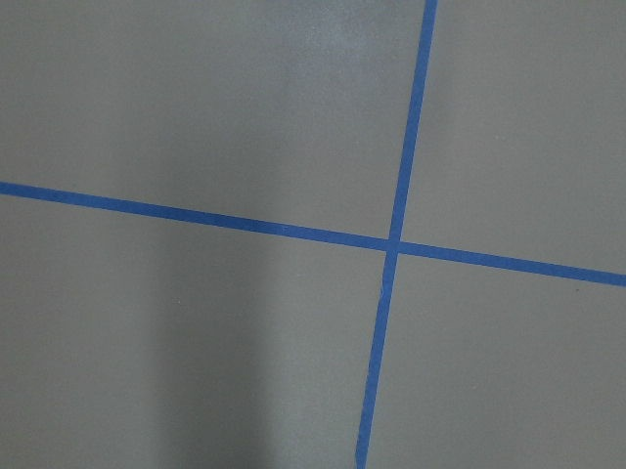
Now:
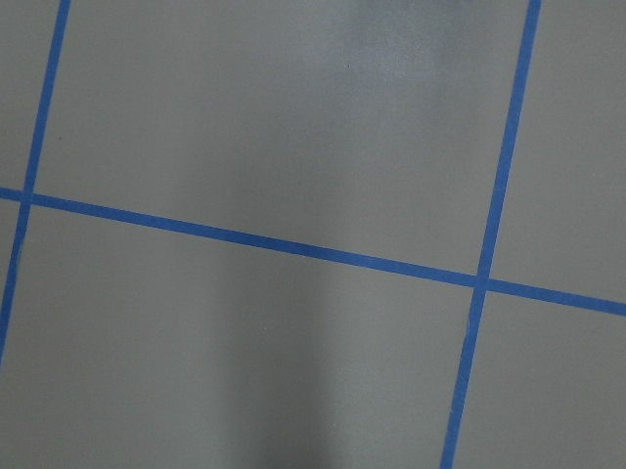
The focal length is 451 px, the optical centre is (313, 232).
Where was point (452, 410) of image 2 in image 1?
[369, 373]
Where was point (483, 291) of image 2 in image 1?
[395, 254]
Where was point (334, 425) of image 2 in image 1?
[253, 395]
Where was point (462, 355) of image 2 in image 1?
[377, 318]
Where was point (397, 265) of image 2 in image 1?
[311, 231]
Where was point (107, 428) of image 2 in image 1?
[15, 414]
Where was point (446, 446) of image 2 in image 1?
[365, 408]
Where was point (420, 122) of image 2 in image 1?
[328, 88]
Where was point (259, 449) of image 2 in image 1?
[178, 425]
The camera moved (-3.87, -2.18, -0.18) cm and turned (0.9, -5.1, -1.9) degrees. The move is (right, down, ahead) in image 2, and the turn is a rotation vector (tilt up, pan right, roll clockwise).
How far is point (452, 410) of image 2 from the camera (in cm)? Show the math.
In image 1: (369, 373)
Lens distortion: small
Without the rotation = (369, 373) rotated by (-0.9, 5.1, 1.9) degrees = (406, 385)
Shift in x = 406 - 452 = -46 px
Pixels from centre = 406 - 313 = 93 px
Depth = (focal length × move right - pixels from centre × move ahead) / shift = (451 × (-3.87) - 93 × (-0.18)) / (-46) = (-1745.37 - (-16.74)) / (-46) = -1728.63 / (-46) = 37.6 cm
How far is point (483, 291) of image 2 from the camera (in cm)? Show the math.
In image 1: (395, 254)
Lens distortion: small
Without the rotation = (395, 254) rotated by (-0.9, 5.1, 1.9) degrees = (436, 265)
Shift in x = 436 - 483 = -47 px
Pixels from centre = 436 - 313 = 123 px
Depth = (focal length × move right - pixels from centre × move ahead) / shift = (451 × (-3.87) - 123 × (-0.18)) / (-47) = (-1745.37 - (-22.14)) / (-47) = -1723.23 / (-47) = 36.7 cm
